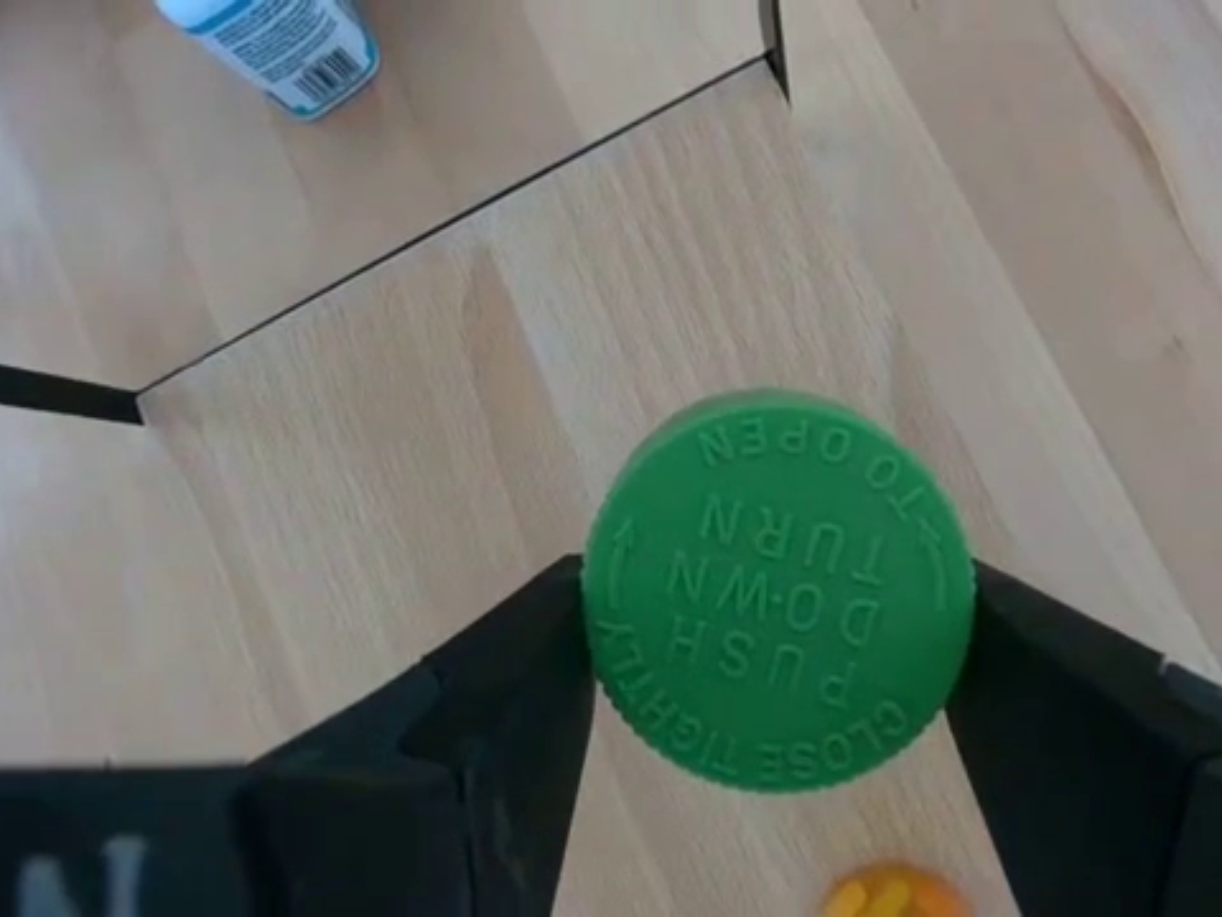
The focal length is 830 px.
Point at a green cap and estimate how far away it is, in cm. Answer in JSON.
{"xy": [780, 574], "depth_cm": 9.2}
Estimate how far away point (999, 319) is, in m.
0.238
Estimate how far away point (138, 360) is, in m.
0.289
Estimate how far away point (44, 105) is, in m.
0.305
